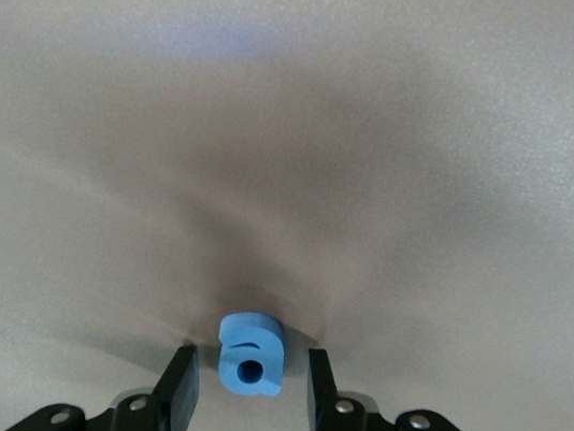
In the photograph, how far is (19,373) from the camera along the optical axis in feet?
0.514

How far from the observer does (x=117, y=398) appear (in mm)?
163

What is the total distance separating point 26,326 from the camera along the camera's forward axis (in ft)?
0.484

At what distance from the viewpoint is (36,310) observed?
145 millimetres

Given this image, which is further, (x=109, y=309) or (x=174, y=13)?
(x=109, y=309)

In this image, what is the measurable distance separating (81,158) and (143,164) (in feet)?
0.061

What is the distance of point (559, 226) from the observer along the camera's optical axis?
14.2 centimetres

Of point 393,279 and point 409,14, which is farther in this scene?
point 393,279

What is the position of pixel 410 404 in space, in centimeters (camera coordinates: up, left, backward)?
(-8.0, -5.2, -17.3)

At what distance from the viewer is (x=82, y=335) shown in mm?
151

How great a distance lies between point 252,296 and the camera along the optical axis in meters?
0.147

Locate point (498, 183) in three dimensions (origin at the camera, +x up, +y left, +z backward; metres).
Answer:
(0.010, -0.067, -0.134)

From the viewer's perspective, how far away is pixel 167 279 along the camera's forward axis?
0.468 feet

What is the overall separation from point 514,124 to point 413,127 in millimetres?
31

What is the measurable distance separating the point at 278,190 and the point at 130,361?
90 mm

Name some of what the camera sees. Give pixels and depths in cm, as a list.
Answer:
- blue letter (252, 354): 14.7 cm

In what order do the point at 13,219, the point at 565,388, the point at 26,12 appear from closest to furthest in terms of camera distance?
1. the point at 26,12
2. the point at 13,219
3. the point at 565,388

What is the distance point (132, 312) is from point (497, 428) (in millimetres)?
163
